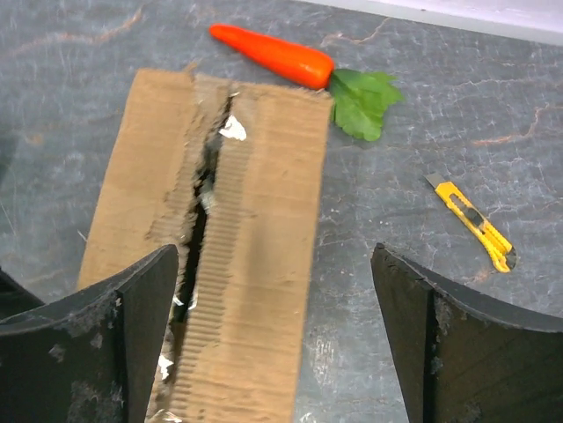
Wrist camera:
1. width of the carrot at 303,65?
0.037 m
